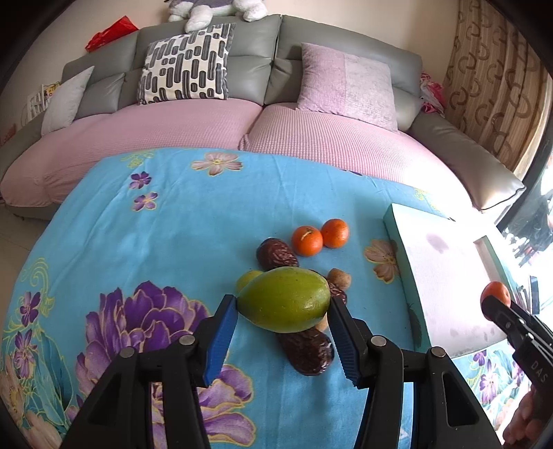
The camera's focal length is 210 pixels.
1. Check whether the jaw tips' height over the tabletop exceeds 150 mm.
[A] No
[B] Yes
[A] No
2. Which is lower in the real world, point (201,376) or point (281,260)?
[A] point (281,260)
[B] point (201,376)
[A] point (281,260)
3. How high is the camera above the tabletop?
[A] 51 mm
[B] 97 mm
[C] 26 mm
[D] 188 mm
[D] 188 mm
